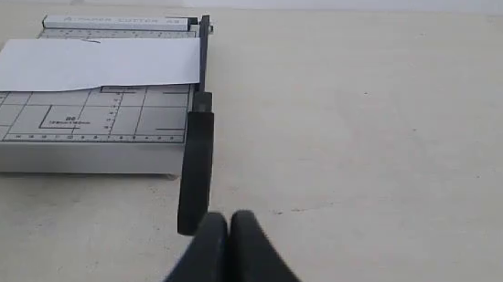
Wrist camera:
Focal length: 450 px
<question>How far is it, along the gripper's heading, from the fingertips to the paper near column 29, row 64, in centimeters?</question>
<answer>33.7cm</answer>
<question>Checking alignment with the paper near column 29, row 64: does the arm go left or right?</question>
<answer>left</answer>
